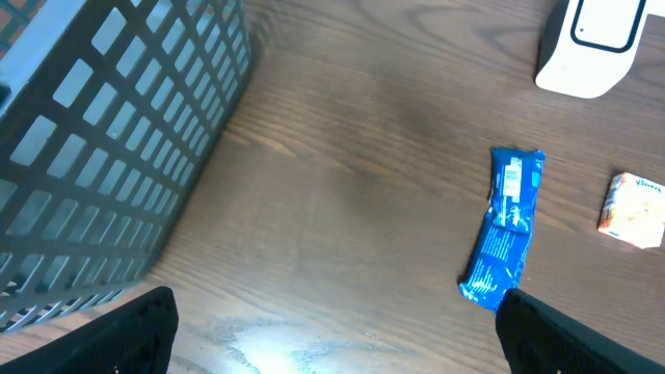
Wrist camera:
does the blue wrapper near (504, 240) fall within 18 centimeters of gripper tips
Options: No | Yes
No
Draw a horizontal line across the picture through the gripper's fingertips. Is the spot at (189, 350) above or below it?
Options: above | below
below
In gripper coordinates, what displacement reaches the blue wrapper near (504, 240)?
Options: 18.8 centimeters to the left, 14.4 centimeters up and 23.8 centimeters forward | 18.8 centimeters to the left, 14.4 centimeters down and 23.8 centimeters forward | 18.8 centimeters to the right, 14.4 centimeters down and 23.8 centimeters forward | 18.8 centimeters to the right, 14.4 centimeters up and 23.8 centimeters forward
18.8 centimeters to the right, 14.4 centimeters down and 23.8 centimeters forward
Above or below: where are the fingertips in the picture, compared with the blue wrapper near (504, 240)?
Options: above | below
below
